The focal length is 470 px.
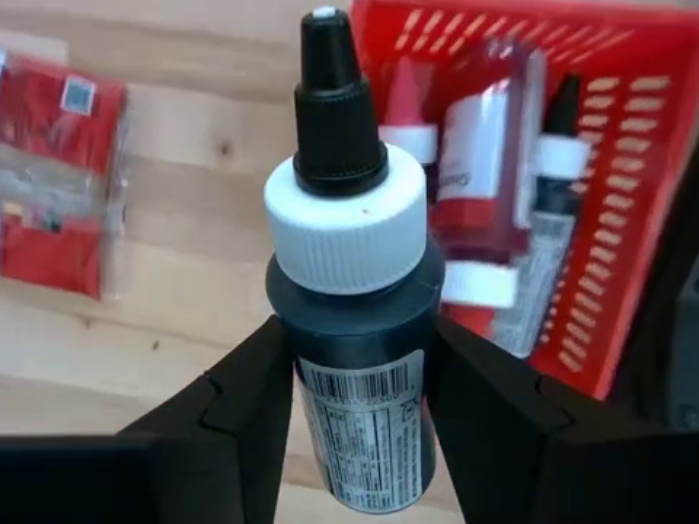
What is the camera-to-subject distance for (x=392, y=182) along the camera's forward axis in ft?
0.261

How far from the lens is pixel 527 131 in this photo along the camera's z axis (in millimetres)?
167

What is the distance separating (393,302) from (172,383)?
210 millimetres

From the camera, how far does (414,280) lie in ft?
0.285

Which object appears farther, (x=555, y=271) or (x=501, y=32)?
(x=555, y=271)

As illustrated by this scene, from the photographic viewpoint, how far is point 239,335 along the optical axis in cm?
24.6

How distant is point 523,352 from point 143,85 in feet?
0.662

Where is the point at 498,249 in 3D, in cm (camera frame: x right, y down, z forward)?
(5.1, -0.4, 16.7)

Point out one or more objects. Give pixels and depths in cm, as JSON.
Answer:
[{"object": "basket", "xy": [647, 219], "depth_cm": 17.0}]

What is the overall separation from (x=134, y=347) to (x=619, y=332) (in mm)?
227

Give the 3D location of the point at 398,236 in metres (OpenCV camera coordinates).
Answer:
(0.008, -0.004, 0.078)

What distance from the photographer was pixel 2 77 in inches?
7.56

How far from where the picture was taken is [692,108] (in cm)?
15.7

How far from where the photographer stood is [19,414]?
26.2cm

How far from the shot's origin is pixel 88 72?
0.201 metres

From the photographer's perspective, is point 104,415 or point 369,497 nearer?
point 369,497

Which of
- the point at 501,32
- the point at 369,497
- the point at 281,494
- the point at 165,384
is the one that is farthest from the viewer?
the point at 281,494

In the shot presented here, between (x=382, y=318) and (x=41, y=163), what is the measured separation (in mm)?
193
